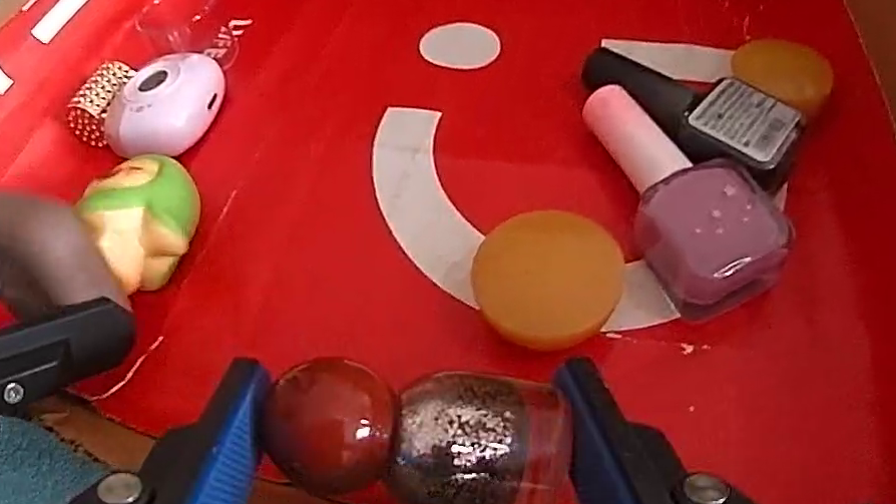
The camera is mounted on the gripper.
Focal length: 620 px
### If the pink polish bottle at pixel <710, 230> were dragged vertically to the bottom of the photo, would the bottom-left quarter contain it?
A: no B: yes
A

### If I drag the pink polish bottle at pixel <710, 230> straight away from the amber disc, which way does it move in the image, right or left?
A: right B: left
A

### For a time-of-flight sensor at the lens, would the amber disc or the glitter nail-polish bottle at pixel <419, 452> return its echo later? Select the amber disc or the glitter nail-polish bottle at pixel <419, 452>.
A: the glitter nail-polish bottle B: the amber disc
B

